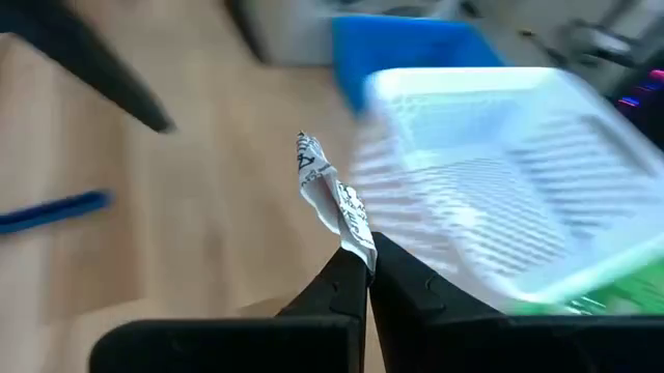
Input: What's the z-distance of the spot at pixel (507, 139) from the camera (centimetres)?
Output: 31.5
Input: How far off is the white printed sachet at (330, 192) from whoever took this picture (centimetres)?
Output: 9.8
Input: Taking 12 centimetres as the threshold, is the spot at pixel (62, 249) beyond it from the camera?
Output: yes
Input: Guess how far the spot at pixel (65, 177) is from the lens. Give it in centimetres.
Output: 20.2
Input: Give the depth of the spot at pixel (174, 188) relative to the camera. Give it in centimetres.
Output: 21.7
